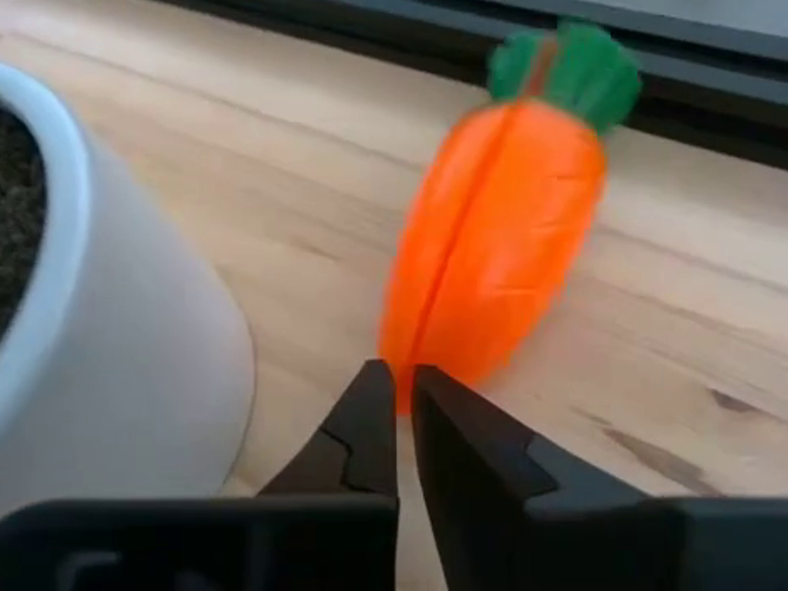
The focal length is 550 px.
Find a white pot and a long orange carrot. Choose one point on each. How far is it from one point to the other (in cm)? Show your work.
White pot: pixel (102, 412), depth ≈ 7.8 cm
Long orange carrot: pixel (501, 215), depth ≈ 11.3 cm
Difference across the image ≈ 7.6 cm
Depth difference = 11.3 − 7.8 = 3.5 cm
Straight-line distance = √(difference across the image² + depth difference²) = √(7.6² + 3.5²) = 8.4 cm
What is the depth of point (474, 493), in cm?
7.0
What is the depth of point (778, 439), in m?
0.11
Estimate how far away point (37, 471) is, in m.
0.07
